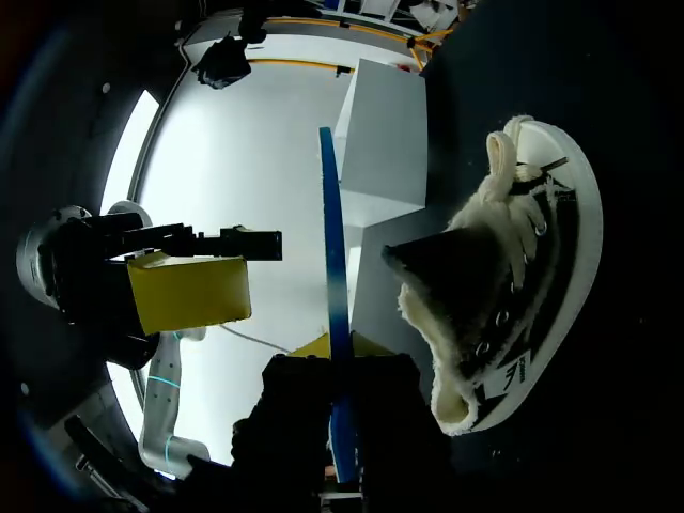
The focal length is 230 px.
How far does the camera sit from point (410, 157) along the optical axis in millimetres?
333

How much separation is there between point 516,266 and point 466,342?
4.5cm

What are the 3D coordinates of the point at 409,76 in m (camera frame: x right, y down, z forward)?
(0.132, -0.352, 0.332)

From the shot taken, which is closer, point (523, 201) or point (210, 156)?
point (523, 201)

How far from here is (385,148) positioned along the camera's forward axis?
1.062 feet

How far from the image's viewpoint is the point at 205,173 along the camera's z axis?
4.636ft

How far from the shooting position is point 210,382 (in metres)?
1.413

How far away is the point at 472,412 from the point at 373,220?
486 millimetres

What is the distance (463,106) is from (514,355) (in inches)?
12.21

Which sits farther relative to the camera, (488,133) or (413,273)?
(488,133)

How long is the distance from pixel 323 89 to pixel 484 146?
5.884 ft

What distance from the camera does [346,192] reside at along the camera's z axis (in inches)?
12.97

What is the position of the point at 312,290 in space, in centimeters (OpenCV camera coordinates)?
(-21.6, 25.4, 156.0)

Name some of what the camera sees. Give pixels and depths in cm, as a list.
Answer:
- shoe (524, 279): 8.8 cm

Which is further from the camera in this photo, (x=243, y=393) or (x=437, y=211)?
(x=243, y=393)

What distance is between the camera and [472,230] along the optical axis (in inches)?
4.07

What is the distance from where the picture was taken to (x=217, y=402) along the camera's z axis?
141.2 cm

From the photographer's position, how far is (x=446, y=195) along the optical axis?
28.4 centimetres
